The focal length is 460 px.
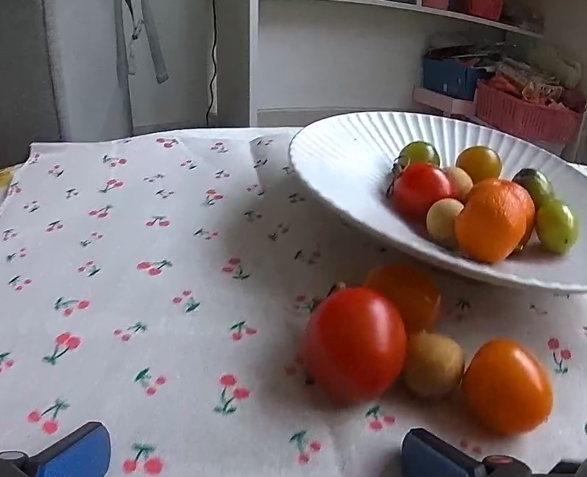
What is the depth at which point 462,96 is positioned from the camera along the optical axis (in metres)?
1.254

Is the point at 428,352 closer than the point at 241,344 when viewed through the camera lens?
Yes

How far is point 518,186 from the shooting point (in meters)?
0.241

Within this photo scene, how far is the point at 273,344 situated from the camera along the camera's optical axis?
0.187 metres

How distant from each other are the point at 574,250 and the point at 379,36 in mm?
1250

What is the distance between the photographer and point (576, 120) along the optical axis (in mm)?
1120

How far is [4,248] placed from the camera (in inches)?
9.40

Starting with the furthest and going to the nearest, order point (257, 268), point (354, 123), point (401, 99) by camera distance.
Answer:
point (401, 99) > point (354, 123) > point (257, 268)

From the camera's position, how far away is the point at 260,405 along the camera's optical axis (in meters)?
0.160

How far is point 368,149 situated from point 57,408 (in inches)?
9.57

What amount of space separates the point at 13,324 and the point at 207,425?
0.111 meters

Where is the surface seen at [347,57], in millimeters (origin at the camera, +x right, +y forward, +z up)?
(168, 1314, 551)

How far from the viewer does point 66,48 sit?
0.337 m

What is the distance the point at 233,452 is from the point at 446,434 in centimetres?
7.9

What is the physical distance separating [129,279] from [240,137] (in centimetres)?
20.2

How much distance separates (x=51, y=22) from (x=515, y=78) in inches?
45.13

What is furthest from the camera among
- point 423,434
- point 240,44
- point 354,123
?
point 240,44

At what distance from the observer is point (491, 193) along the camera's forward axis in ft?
0.680

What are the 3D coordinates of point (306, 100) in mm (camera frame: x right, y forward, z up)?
(44, 1356, 419)

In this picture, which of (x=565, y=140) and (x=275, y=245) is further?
(x=565, y=140)

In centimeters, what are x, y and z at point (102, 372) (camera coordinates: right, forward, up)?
(-7.6, 16.6, -5.2)

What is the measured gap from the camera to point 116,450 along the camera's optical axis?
0.450ft

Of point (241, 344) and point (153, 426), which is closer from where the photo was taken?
point (153, 426)
